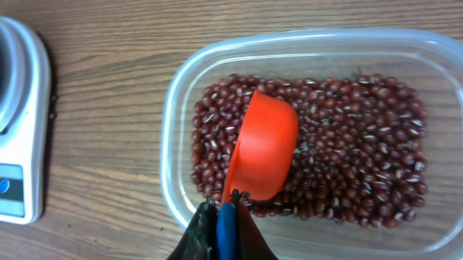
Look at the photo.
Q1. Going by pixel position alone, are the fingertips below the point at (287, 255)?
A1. no

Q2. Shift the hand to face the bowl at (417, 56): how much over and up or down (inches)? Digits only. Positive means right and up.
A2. [+5.3, +1.9]

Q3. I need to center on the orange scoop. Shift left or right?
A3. right

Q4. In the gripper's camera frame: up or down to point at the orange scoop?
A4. up

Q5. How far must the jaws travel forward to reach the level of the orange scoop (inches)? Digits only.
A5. 1.5

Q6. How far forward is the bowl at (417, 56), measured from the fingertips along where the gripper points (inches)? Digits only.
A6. 4.0

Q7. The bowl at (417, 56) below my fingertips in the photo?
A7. no

